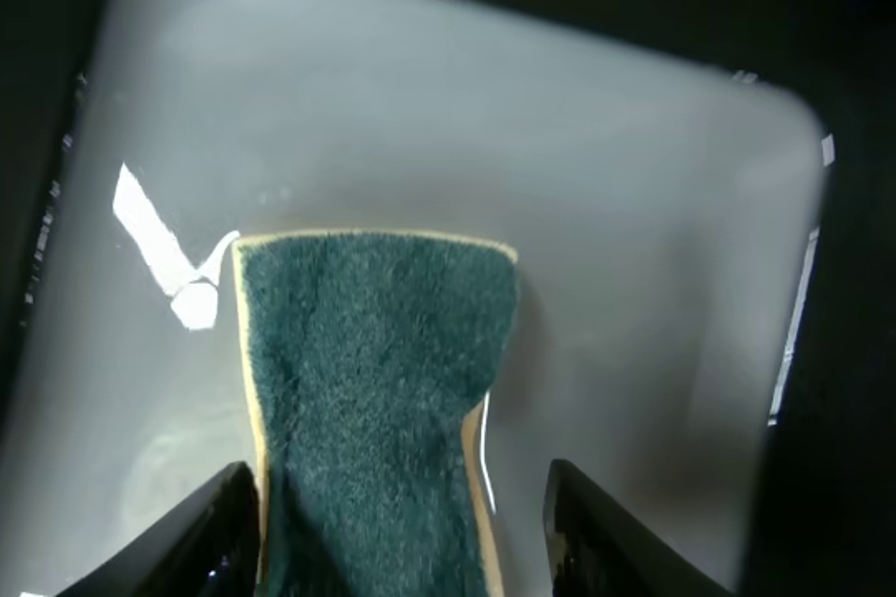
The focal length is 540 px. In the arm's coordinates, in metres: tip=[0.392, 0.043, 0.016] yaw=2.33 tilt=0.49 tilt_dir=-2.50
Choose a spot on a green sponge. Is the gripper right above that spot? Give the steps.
Green sponge: pixel (367, 359)
Going straight down, the gripper lands at: (397, 490)
Error right in the image ≈ -0.006 m
Error up in the image ≈ 0.024 m
Image right, in the arm's axes = (cos(yaw), sin(yaw)) = (cos(2.33), sin(2.33)) = (-0.688, 0.725)
Image up, in the arm's axes = (-sin(yaw), cos(yaw)) = (-0.725, -0.688)
Move = error right × image right + error up × image up = -0.006 × (-0.688, 0.725) + 0.024 × (-0.725, -0.688) = (-0.013, -0.021) m
New position = tip + move = (0.392, 0.043) + (-0.013, -0.021) = (0.379, 0.022) m
Distance to move = √((-0.013)² + (-0.021)²) = 0.025 m
Lined up (within 0.02 m)? 0.025 ≥ 0.02, so no
